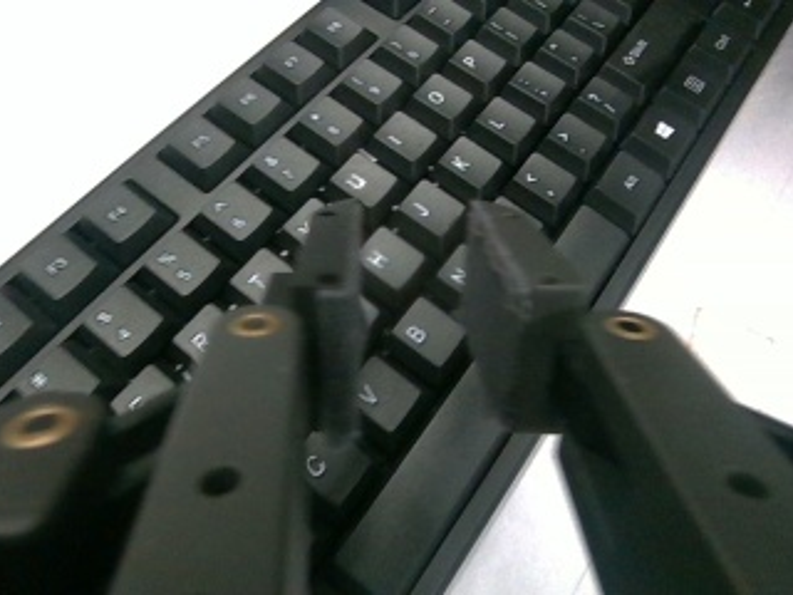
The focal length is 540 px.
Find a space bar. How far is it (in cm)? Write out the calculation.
Pixel: (392, 541)
Edge pixels: (399, 468), (460, 511)
Size in the image = √((460 - 399)² + (511 - 468)²) = 75 px
Real size ≈ 1.6 cm
Distance from the camera = focal length · real size / size in the image = 540 · 1.6 / 75 = 11.5 cm
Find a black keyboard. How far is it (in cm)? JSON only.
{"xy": [541, 105], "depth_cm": 15.8}
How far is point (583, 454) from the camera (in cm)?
7.5
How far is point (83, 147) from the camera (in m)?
0.167
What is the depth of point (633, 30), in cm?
17.5
